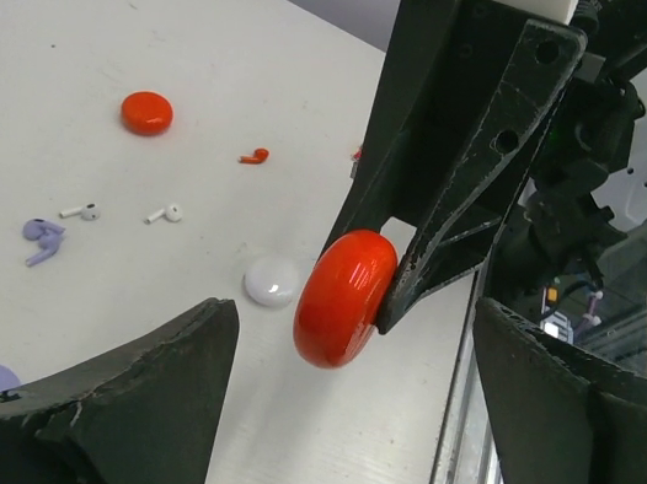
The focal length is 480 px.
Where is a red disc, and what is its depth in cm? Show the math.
Position in the image: (349, 279)
Edge pixels: (318, 365), (367, 231)
Size in the image = sqrt((367 - 318)^2 + (365 - 231)^2) = 143 px
Actual size: about 4.6 cm
Distance from the camera = focal length * actual size / size in the image = 480 * 4.6 / 143 = 15.4 cm
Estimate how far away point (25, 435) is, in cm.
5.6
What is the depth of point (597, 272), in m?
0.488
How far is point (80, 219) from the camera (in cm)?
42.0
